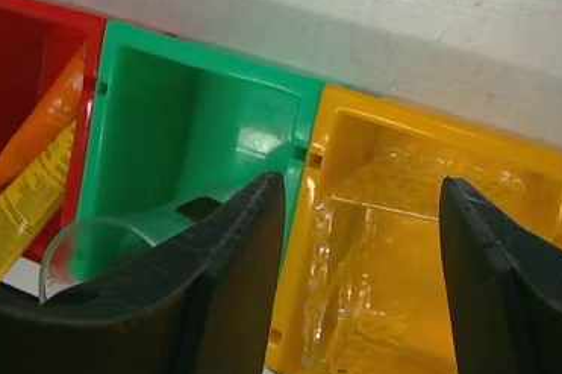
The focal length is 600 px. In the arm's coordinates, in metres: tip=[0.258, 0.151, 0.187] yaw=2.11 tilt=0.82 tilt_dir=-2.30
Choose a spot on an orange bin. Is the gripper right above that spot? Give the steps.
Orange bin: pixel (362, 327)
Going straight down, the gripper lands at: (440, 134)
Offset right in the picture ≈ -0.053 m
Offset up in the picture ≈ -0.119 m
Picture right, in the arm's axes = (cos(yaw), sin(yaw)) = (cos(2.11), sin(2.11)) = (-0.513, 0.858)
Picture up, in the arm's axes = (-sin(yaw), cos(yaw)) = (-0.858, -0.513)
Move = offset right × picture right + offset up × picture up = -0.053 × (-0.513, 0.858) + (-0.119) × (-0.858, -0.513) = (0.129, 0.016) m
New position = tip + move = (0.258, 0.151) + (0.129, 0.016) = (0.387, 0.167) m
Distance to move = √(0.129² + 0.016²) = 0.130 m
Lined up (within 0.02 m)? 0.130 ≥ 0.02, so no
